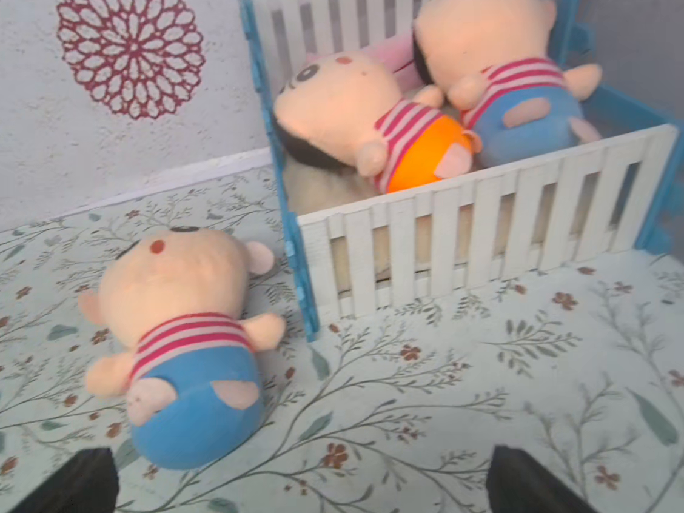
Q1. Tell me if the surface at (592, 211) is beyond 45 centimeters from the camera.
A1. No.

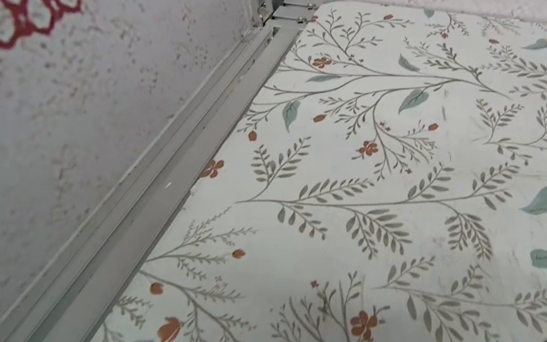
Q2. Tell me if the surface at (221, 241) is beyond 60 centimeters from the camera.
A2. No.

